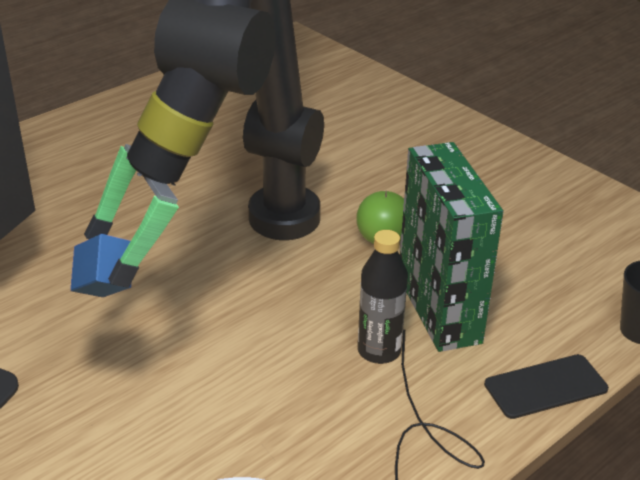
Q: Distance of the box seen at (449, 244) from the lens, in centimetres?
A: In camera coordinates, the box seen at (449, 244) has a depth of 120 cm.
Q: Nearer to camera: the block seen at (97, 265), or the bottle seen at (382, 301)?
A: Comparing how far the block seen at (97, 265) and the bottle seen at (382, 301) are from the camera, the nearer is the block.
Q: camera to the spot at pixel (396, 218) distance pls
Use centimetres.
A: From the viewpoint of this photo, the spot at pixel (396, 218) is 143 cm away.
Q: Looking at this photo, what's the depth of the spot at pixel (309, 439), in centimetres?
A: From the viewpoint of this photo, the spot at pixel (309, 439) is 118 cm away.
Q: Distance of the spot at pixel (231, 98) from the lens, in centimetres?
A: In camera coordinates, the spot at pixel (231, 98) has a depth of 183 cm.
